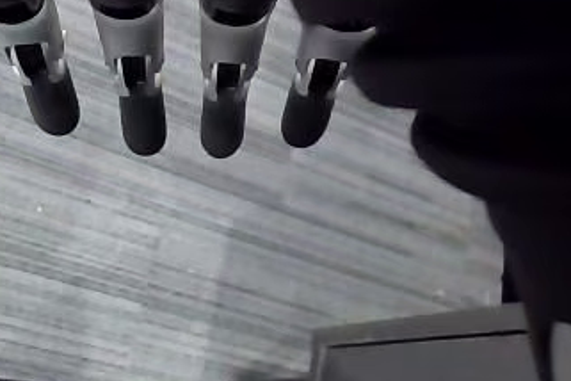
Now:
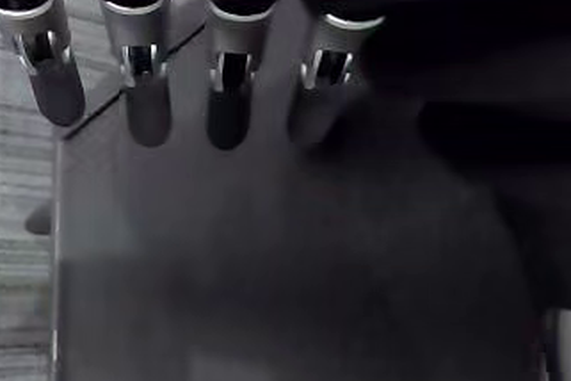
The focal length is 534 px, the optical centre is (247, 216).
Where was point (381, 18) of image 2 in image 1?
on the gripper
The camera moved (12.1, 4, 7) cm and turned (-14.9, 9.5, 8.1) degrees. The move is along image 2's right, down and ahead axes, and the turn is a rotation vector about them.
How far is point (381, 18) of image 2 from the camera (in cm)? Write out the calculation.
Same point in image 1: it moves with the camera, so can't triangulate
Estimated depth ~ 7.7 cm
